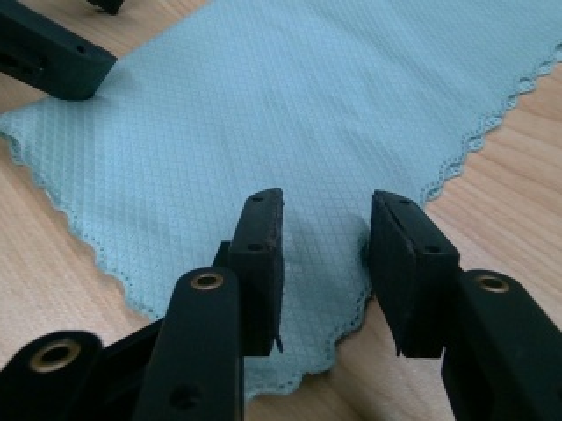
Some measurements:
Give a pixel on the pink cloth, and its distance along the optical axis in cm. There isn't a pink cloth in this view.
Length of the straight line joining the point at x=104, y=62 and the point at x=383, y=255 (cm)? Just about 11.1 centimetres.
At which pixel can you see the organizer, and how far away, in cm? No organizer in view, so I can't say.
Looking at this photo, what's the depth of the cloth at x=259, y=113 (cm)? Roughly 14.0 centimetres.
